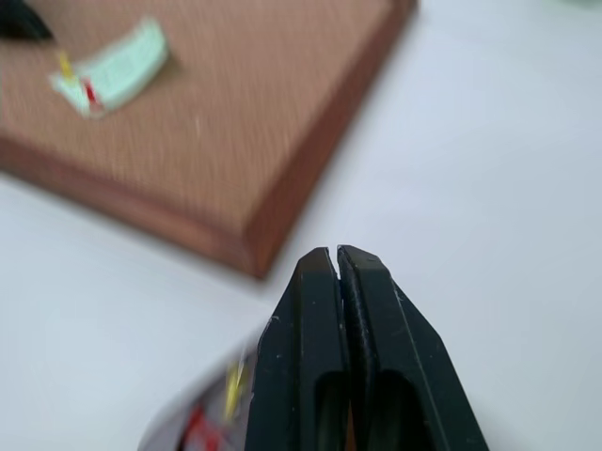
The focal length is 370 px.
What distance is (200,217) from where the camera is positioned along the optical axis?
16.9 centimetres

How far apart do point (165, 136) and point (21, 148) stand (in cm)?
7.4

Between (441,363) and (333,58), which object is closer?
(441,363)

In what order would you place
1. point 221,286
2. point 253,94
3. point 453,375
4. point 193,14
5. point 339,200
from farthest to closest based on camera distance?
point 193,14
point 253,94
point 339,200
point 221,286
point 453,375

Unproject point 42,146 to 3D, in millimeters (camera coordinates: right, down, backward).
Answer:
(-134, -42, -194)

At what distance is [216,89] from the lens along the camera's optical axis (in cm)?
22.3

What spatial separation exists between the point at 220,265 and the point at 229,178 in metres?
0.044

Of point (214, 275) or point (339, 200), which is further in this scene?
point (339, 200)

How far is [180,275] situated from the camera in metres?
0.168

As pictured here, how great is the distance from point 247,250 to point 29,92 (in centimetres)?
17.5

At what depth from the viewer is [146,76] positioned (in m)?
0.229

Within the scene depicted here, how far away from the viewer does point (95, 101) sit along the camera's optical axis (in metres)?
0.213

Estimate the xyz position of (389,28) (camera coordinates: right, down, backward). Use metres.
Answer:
(0.069, -0.146, -0.271)

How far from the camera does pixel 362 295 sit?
0.071m

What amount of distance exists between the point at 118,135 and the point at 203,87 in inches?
2.32

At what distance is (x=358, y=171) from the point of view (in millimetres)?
204

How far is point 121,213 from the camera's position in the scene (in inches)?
6.80

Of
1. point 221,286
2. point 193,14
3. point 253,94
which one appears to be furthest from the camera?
point 193,14

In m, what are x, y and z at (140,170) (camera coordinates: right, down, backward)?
(-0.078, -0.028, -0.185)

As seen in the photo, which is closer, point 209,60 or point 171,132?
point 171,132

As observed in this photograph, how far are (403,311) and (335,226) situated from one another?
0.114 meters

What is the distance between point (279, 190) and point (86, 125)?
0.383 feet

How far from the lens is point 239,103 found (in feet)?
0.707
